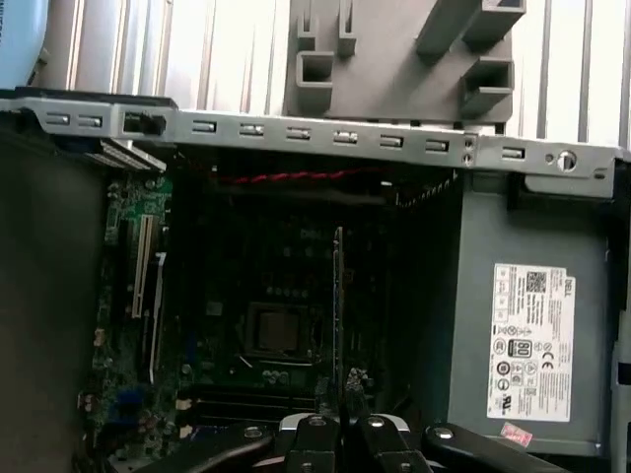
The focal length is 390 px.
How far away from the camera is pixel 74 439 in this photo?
1.026ft

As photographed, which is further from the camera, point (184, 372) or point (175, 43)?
point (175, 43)

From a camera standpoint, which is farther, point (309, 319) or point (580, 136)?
point (580, 136)

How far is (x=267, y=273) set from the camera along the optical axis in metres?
0.333

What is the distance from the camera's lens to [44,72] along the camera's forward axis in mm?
347

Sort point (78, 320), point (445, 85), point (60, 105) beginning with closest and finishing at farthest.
point (60, 105)
point (78, 320)
point (445, 85)

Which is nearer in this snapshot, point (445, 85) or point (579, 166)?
point (579, 166)

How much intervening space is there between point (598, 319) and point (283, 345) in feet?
0.730

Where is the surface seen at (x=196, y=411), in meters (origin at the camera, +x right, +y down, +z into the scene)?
(-0.097, 0.141, 0.322)

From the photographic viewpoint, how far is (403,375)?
285 mm

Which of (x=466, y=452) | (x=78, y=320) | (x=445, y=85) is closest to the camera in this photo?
(x=466, y=452)

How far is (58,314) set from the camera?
28.8cm

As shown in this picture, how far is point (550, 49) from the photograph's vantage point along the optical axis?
364 mm

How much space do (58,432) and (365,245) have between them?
28.2 centimetres

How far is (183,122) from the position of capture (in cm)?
18.3

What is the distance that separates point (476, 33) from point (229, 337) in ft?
1.138

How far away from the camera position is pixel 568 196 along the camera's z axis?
7.41 inches

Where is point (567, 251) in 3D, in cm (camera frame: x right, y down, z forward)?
(13.0, 0.5, 19.8)

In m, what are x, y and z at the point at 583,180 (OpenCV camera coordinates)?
(0.131, -0.030, 0.188)

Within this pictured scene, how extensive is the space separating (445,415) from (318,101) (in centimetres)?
25.7

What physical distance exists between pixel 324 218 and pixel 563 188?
191mm

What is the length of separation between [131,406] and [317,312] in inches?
6.91

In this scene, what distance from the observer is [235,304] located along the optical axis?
335mm
